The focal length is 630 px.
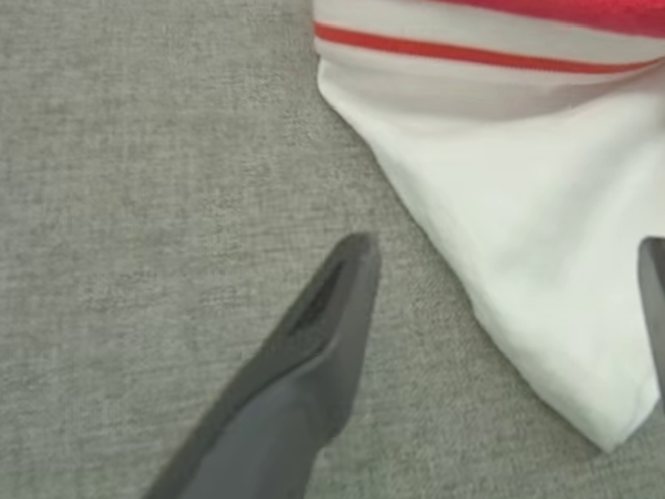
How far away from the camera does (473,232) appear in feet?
0.409

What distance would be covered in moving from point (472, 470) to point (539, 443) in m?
0.014

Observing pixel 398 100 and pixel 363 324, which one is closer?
pixel 363 324

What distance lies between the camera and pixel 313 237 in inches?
5.43

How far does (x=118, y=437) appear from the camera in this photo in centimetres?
12.0

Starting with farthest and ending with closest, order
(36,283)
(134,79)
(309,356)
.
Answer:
(134,79)
(36,283)
(309,356)

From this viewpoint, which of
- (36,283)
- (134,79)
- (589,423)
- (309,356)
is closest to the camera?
(309,356)

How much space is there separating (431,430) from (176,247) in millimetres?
63

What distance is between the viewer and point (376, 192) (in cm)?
14.3

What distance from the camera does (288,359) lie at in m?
0.083

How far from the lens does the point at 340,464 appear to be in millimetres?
116

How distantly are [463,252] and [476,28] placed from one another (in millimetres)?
51

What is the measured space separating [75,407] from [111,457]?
1.1cm

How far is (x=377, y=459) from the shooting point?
0.116 meters

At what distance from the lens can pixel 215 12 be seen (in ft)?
0.578

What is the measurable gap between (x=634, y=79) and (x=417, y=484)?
4.31 inches

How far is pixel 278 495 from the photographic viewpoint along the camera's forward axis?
0.076m

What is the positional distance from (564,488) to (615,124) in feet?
0.273

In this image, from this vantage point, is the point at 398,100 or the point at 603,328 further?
the point at 398,100

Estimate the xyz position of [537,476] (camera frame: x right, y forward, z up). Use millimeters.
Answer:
(37, 113, -43)

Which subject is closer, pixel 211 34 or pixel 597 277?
pixel 597 277

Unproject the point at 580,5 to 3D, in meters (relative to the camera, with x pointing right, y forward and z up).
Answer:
(0.051, 0.122, 0.051)

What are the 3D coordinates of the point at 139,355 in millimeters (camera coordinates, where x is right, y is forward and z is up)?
(-34, 127, -19)
